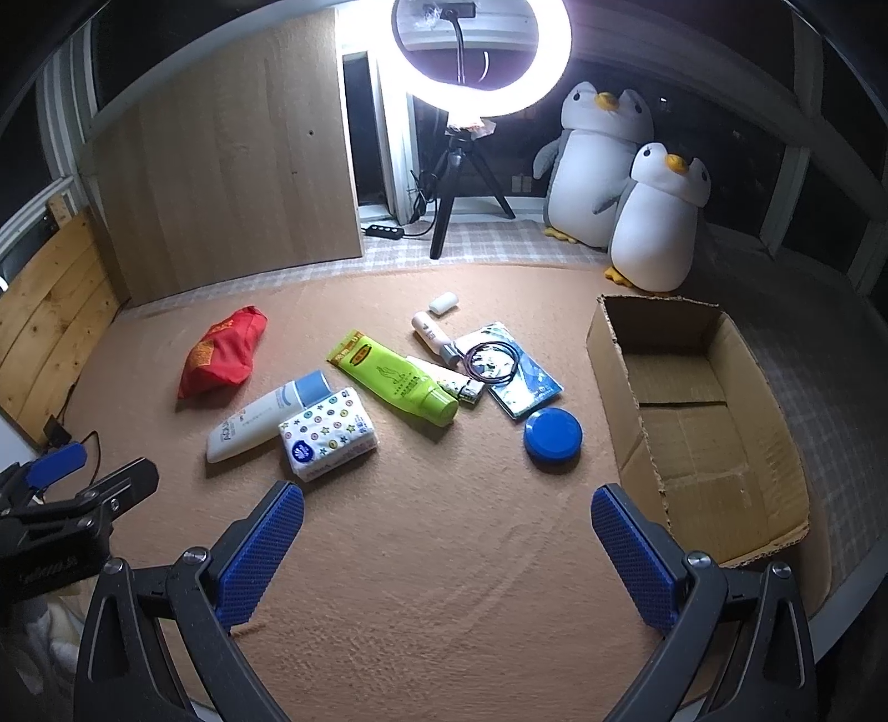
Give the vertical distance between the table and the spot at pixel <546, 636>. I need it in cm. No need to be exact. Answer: 0
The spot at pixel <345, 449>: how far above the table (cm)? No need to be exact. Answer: 2
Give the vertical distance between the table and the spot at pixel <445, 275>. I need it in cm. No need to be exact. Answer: 0
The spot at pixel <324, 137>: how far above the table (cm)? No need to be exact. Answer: 19
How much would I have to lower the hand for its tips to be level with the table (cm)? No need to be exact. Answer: 13
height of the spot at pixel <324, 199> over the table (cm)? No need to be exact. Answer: 10
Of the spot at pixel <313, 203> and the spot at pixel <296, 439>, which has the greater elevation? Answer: spot at pixel <313, 203>
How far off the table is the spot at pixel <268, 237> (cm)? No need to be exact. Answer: 6
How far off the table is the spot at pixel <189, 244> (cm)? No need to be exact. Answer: 9
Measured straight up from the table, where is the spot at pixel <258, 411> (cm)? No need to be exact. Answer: 3
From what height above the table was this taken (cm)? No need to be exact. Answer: 26
